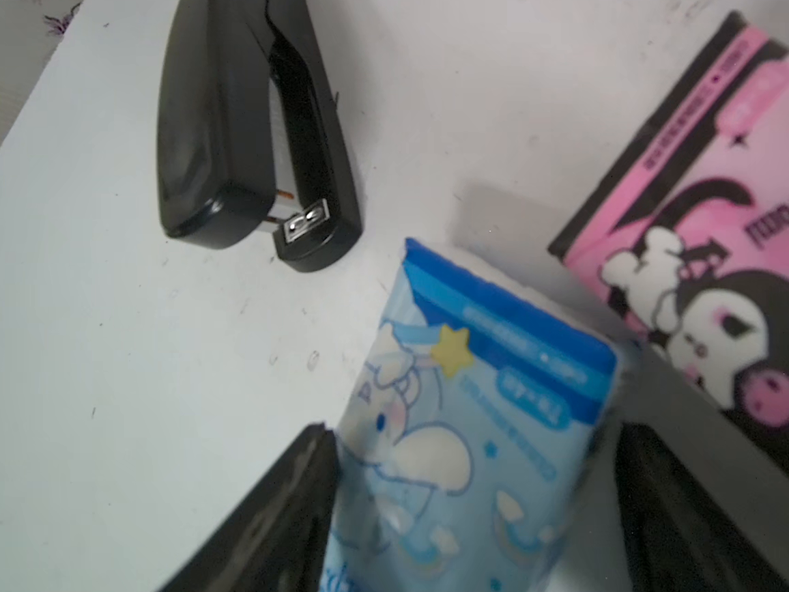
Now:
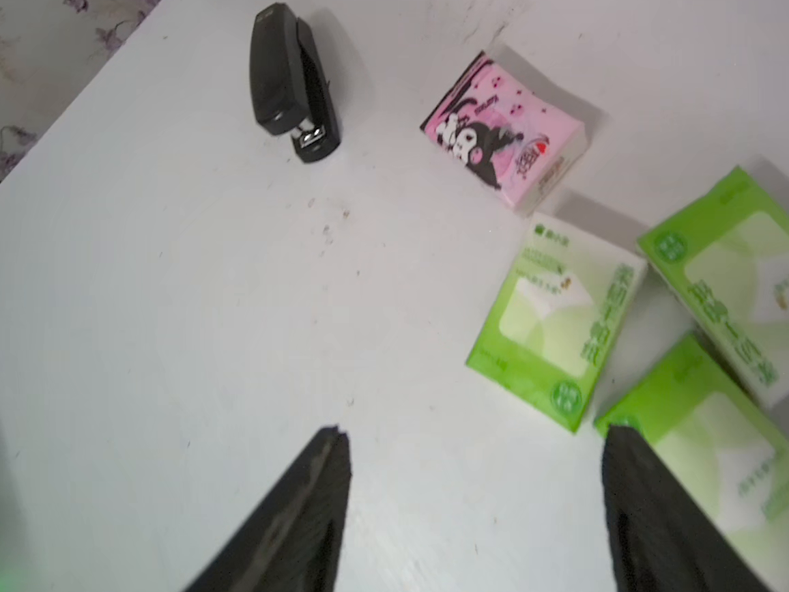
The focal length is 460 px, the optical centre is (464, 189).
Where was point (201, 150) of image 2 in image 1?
[145, 223]
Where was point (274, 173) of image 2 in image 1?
[249, 286]
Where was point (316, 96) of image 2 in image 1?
[305, 138]
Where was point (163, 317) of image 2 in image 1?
[96, 537]
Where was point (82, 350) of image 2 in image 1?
[4, 556]
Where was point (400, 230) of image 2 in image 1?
hidden
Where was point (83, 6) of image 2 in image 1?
out of view
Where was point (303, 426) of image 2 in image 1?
out of view
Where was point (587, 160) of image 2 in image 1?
out of view
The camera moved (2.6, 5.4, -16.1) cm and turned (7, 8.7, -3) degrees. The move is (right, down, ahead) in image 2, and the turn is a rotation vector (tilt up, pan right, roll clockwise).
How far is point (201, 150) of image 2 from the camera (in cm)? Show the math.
Same point in image 1: (145, 223)
Lens distortion: small
Corrected for the turn = (145, 223) rotated by (-7, -8.7, 3) degrees = (19, 267)
Shift in x = 19 - 201 = -182 px
Pixels from centre = 19 - 464 = -445 px
Depth = (focal length * move right - pixels from centre * move ahead) / shift = (460 * 2.6 - (-445) * (-16.1)) / (-182) = (1196 - 7164.5) / (-182) = -5968.5 / (-182) = 32.8 cm
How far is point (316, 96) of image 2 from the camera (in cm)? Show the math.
Same point in image 1: (305, 138)
Lens distortion: small
Corrected for the turn = (305, 138) rotated by (-7, -8.7, 3) degrees = (225, 182)
Shift in x = 225 - 316 = -91 px
Pixels from centre = 225 - 464 = -239 px
Depth = (focal length * move right - pixels from centre * move ahead) / shift = (460 * 2.6 - (-239) * (-16.1)) / (-91) = (1196 - 3847.9) / (-91) = -2651.9 / (-91) = 29.1 cm
